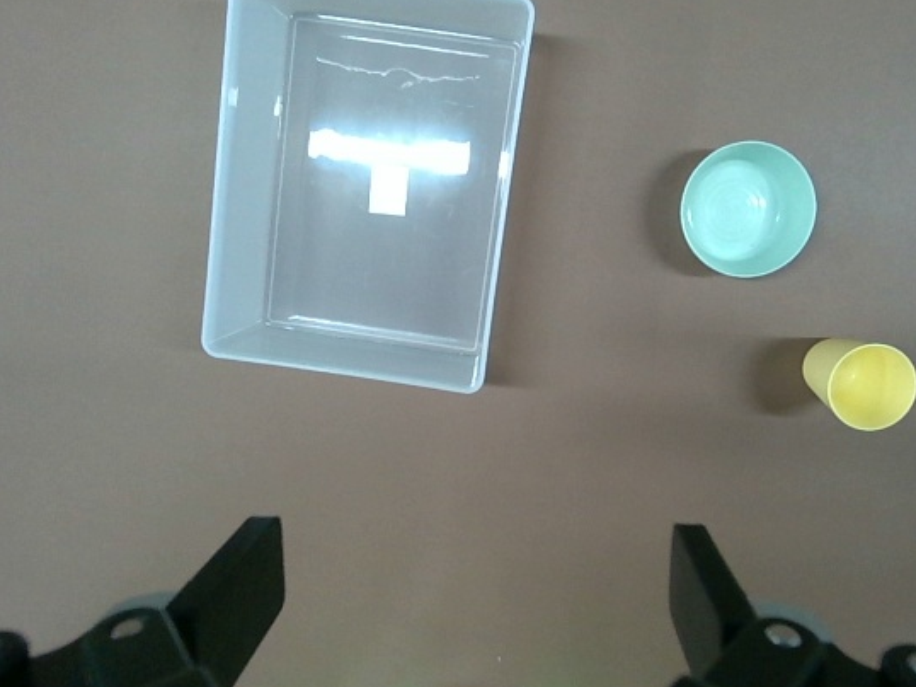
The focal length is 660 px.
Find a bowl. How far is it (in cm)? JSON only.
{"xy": [751, 208], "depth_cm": 62.7}
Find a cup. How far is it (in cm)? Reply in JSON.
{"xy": [864, 382], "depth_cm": 61.0}
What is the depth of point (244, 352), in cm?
56.4
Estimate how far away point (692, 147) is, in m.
0.62
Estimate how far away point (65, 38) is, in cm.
62.1
